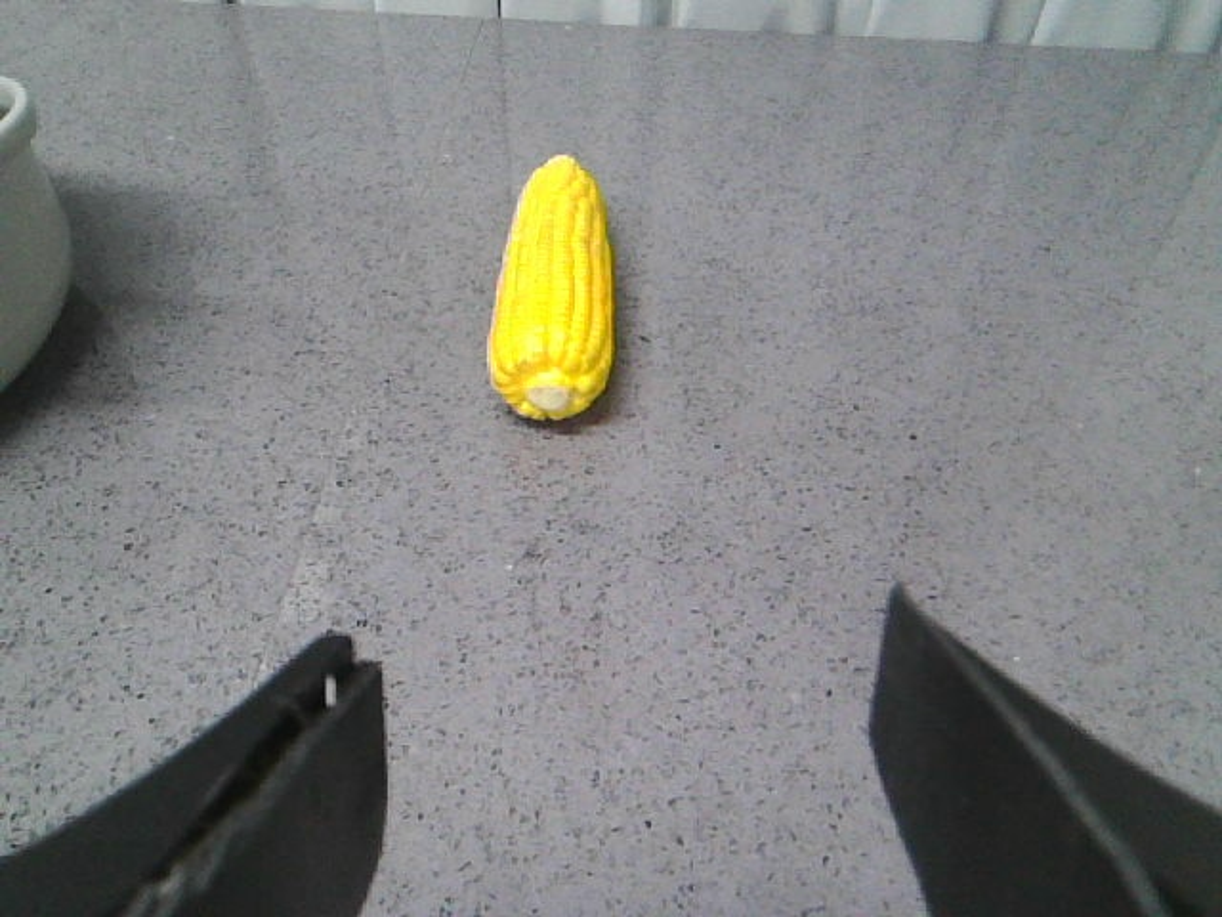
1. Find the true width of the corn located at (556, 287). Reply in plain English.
I'd say 0.051m.
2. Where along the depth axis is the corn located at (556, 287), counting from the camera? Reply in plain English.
About 0.390m from the camera.
